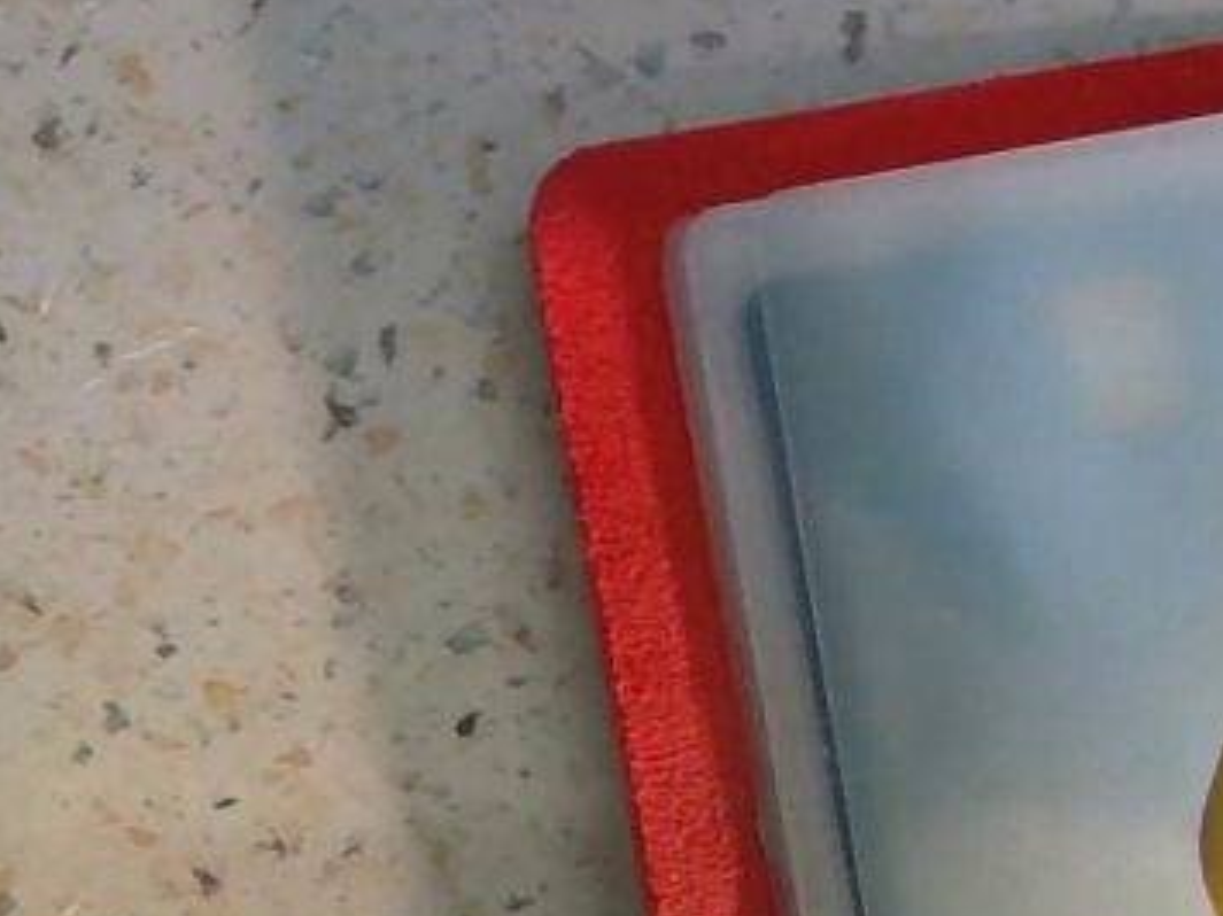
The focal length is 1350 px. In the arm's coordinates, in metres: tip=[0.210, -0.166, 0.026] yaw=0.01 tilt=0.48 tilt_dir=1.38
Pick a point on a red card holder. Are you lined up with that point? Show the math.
Red card holder: at (614, 198)
Where the gripper would land: (517, 712)
Offset right in the picture ≈ 0.006 m
Offset up in the picture ≈ 0.042 m
Picture right, in the arm's axes = (cos(yaw), sin(yaw)) = (cos(0.01), sin(0.01)) = (1.000, 0.010)
Picture up, in the arm's axes = (-sin(yaw), cos(yaw)) = (-0.010, 1.000)
Move = offset right × picture right + offset up × picture up = 0.006 × (1.000, 0.010) + 0.042 × (-0.010, 1.000) = (0.006, 0.042) m
Goal = tip + move = (0.210, -0.166) + (0.006, 0.042) = (0.216, -0.124) m
Length of the move = √(0.006² + 0.042²) = 0.042 m
Lined up (within 0.02 m)? 0.042 ≥ 0.02, so no
